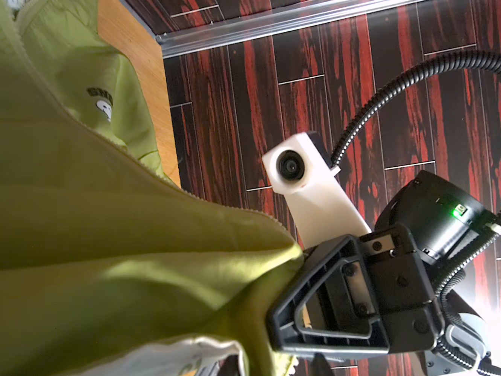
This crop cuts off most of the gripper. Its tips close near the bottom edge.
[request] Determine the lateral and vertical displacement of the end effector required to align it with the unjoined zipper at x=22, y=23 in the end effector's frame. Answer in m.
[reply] left by 0.235, up by 0.140
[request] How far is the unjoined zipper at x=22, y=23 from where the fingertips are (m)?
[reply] 0.362
